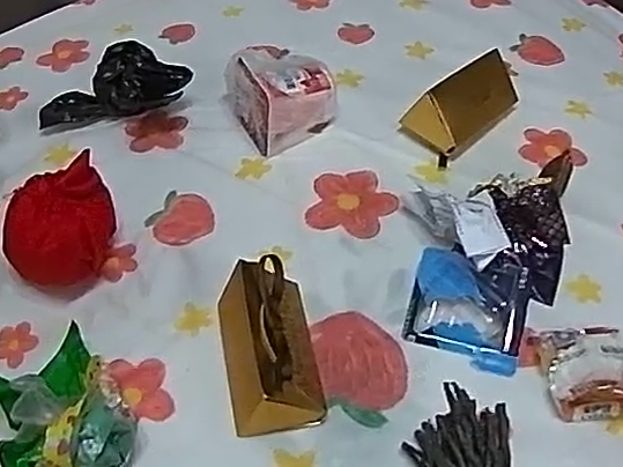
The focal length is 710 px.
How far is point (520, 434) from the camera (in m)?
0.42
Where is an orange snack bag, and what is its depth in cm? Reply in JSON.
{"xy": [592, 375], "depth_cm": 42.3}
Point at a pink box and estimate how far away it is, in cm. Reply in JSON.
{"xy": [280, 101], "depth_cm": 51.3}
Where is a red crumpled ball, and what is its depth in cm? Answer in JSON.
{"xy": [60, 228], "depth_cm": 41.7}
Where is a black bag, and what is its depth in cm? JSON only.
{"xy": [121, 83], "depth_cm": 53.8}
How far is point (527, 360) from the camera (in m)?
0.45
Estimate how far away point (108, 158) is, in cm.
53.9
